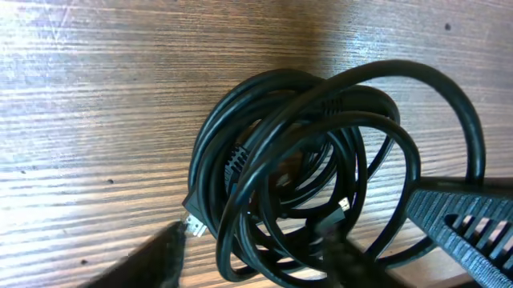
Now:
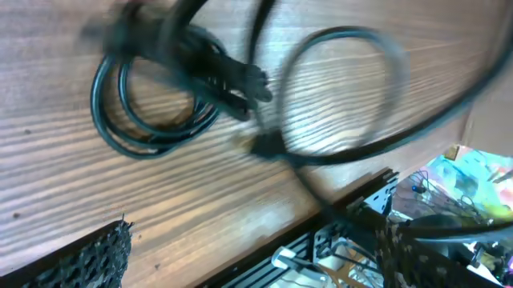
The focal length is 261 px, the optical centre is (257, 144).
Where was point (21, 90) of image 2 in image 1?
[113, 138]
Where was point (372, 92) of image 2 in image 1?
out of view
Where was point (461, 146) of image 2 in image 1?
out of view
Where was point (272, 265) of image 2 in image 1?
out of view
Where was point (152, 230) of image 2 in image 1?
out of view
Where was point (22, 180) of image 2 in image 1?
[96, 229]
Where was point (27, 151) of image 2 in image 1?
[106, 201]
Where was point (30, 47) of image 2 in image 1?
[130, 94]
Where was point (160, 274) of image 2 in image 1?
out of view
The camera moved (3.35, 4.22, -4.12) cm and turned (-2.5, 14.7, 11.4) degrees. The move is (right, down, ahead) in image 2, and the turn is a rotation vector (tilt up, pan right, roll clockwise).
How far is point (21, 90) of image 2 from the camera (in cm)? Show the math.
In image 1: (113, 138)
Lens distortion: small
Corrected for the turn = (113, 138) rotated by (2.5, -14.7, -11.4) degrees = (10, 166)
Shift in y = 166 - 90 = 76 px
Pixels from centre = 166 - 144 = 22 px
Depth = (focal length * move down - pixels from centre * move ahead) / shift = (261 * 4.22 - 22 * (-4.12)) / 76 = (1101.42 - (-90.64)) / 76 = 1192.06 / 76 = 15.7 cm
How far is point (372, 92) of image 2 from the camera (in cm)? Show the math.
In image 1: out of view, so can't triangulate
Depth by eye ~ 37.8 cm
